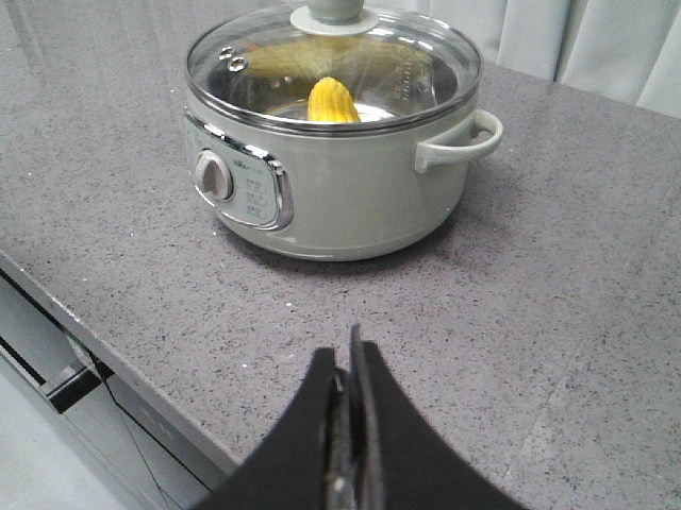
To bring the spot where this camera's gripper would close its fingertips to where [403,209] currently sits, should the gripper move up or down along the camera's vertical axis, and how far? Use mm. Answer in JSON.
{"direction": "up", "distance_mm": 57}

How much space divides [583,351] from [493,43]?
19.86 inches

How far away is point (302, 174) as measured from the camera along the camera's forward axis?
363 mm

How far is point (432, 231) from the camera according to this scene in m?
0.448

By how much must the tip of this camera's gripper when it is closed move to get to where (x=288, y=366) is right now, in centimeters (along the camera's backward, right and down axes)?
(-25.3, -3.7, 5.5)

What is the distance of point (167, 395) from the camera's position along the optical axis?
351 mm

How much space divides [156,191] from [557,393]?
395mm

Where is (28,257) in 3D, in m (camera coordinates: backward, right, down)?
(-0.448, -0.262, 0.013)

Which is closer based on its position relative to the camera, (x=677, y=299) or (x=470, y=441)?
(x=470, y=441)

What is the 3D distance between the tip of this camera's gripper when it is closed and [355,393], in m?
0.022

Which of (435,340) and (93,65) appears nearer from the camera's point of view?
(435,340)

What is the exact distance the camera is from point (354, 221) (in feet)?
1.281

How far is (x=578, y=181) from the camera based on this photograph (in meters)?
0.542

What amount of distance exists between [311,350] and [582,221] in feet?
0.952

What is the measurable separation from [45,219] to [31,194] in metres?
0.046

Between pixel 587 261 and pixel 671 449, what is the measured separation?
16.9 centimetres

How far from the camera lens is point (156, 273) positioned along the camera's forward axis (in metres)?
0.436

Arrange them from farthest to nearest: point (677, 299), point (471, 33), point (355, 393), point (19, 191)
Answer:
point (471, 33) → point (19, 191) → point (677, 299) → point (355, 393)

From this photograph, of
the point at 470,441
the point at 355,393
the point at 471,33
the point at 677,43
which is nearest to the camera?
the point at 355,393

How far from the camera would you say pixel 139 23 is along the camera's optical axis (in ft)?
2.799

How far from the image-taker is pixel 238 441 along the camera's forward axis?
0.328 meters

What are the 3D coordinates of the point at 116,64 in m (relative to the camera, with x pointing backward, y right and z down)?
(-0.737, -0.308, -0.249)

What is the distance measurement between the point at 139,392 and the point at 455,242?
284mm

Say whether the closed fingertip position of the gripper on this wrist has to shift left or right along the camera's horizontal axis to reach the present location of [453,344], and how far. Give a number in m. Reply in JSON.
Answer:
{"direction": "right", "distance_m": 0.082}

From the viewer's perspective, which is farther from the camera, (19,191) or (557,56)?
(557,56)

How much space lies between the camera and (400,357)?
0.376 metres

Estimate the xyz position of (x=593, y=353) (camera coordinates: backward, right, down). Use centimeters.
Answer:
(-38.1, 18.5, 8.0)
